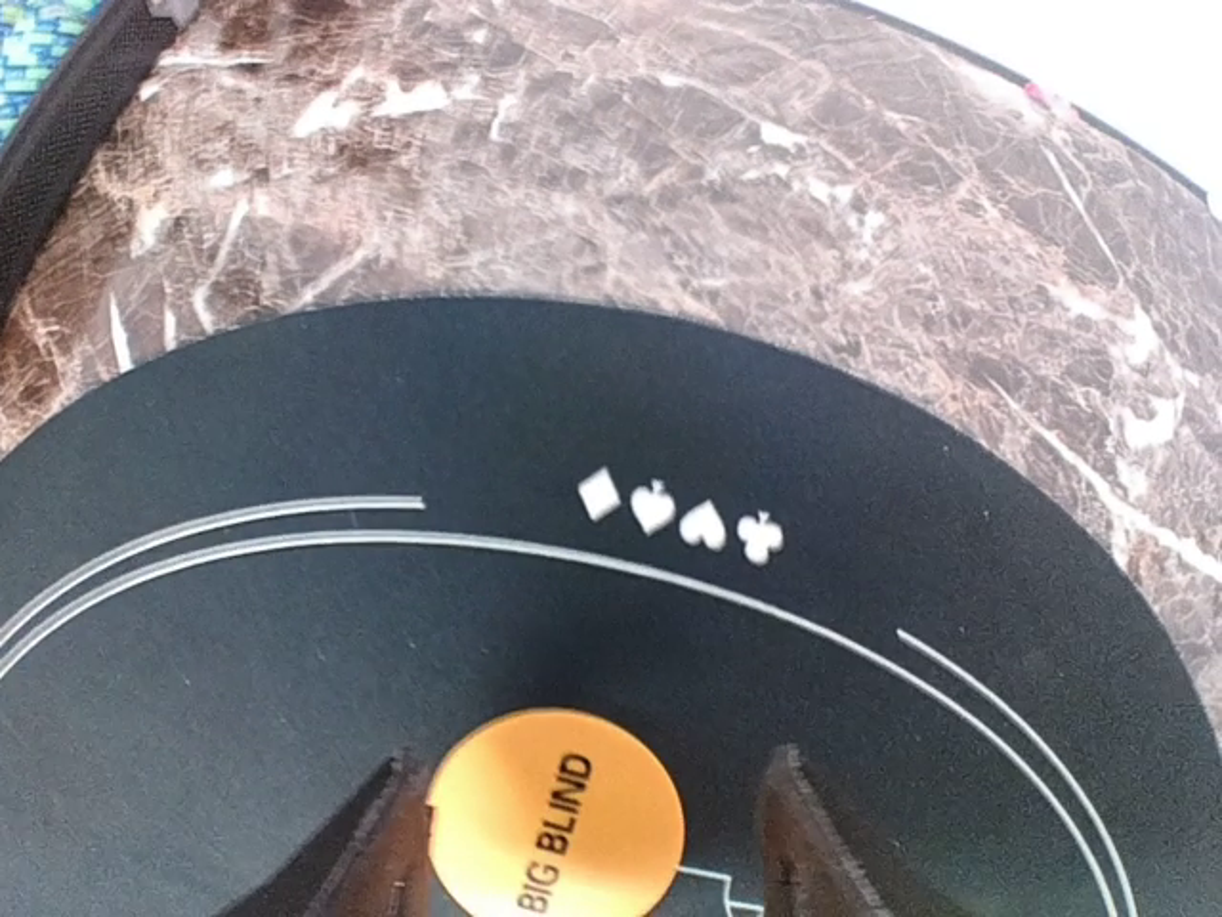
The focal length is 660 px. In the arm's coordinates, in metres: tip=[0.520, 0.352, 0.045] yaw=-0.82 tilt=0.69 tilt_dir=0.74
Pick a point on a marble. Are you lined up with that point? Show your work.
Marble: pixel (791, 172)
Going straight down, the gripper lands at: (596, 792)
Gap right in the picture ~ 0.049 m
Gap up in the picture ~ 0.132 m
Picture right, in the arm's axes = (cos(yaw), sin(yaw)) = (cos(-0.82), sin(-0.82)) = (0.682, -0.731)
Picture up, in the arm's axes = (-sin(yaw), cos(yaw)) = (0.731, 0.682)
Move = gap right * picture right + gap up * picture up = 0.049 * (0.682, -0.731) + 0.132 * (0.731, 0.682) = (0.130, 0.054) m
New position = tip + move = (0.520, 0.352) + (0.130, 0.054) = (0.650, 0.406) m
Length of the move = sqrt(0.130**2 + 0.054**2) = 0.141 m
Lined up (within 0.02 m)? 0.141 >= 0.02, so no
